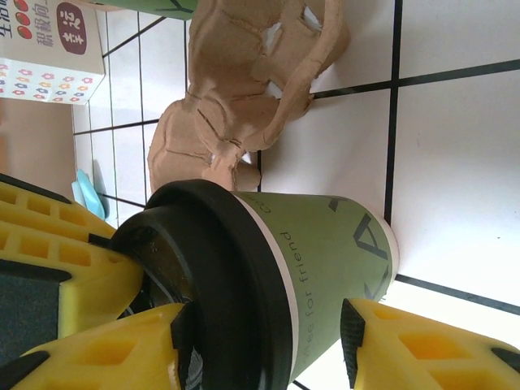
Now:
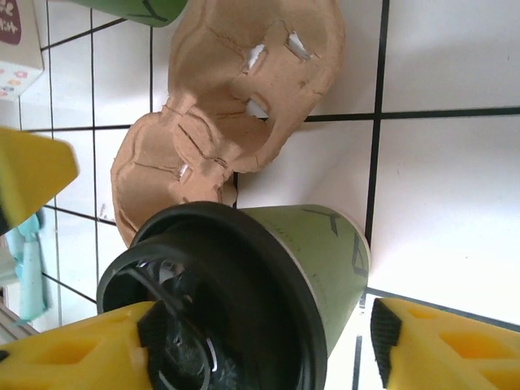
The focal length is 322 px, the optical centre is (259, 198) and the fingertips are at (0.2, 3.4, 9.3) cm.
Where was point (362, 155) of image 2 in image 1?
[380, 128]
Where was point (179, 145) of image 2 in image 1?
[199, 128]
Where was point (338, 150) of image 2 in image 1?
[355, 125]
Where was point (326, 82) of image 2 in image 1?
[324, 48]
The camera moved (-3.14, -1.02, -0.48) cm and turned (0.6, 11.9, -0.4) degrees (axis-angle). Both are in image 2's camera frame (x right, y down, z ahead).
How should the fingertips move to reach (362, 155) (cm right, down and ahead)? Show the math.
Match in image 1: (380, 128)
Lens distortion: small
With the camera's turn undone = (380, 128) rotated by (-0.6, -11.9, 0.4) degrees = (309, 136)
Parallax in x = 309 - 362 = -53 px
Pixels from centre = 309 - 259 = 50 px
Depth = (focal length · move right - pixels from centre · move ahead) / parallax = (322 · (-3.14) - 50 · (-0.48)) / (-53) = (-1011.08 - (-24)) / (-53) = -987.08 / (-53) = 18.6 cm
Right of the camera = (x - centre x) · depth / focal length = (362 - 259) · 18.6 / 322 = 5.9 cm
Down from the camera = (y - centre y) · depth / focal length = (155 - 198) · 18.6 / 322 = -2.5 cm
Offset = (right, down, depth) - fingertips = (5.9, -2.5, 18.6) - (0.2, 3.4, 9.3) = (5.7, -5.9, 9.3) cm
Between the fingers? no
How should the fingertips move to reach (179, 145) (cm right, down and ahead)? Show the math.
Match in image 1: (199, 128)
Lens distortion: small
With the camera's turn undone = (199, 128) rotated by (-0.6, -11.9, 0.4) degrees = (127, 127)
Parallax in x = 127 - 179 = -52 px
Pixels from centre = 127 - 259 = -132 px
Depth = (focal length · move right - pixels from centre · move ahead) / parallax = (322 · (-3.14) - (-132) · (-0.48)) / (-52) = (-1011.08 - 63.36) / (-52) = -1074.44 / (-52) = 20.7 cm
Right of the camera = (x - centre x) · depth / focal length = (179 - 259) · 20.7 / 322 = -5.1 cm
Down from the camera = (y - centre y) · depth / focal length = (145 - 198) · 20.7 / 322 = -3.4 cm
Offset = (right, down, depth) - fingertips = (-5.1, -3.4, 20.7) - (0.2, 3.4, 9.3) = (-5.3, -6.8, 11.4) cm
Between the fingers? no
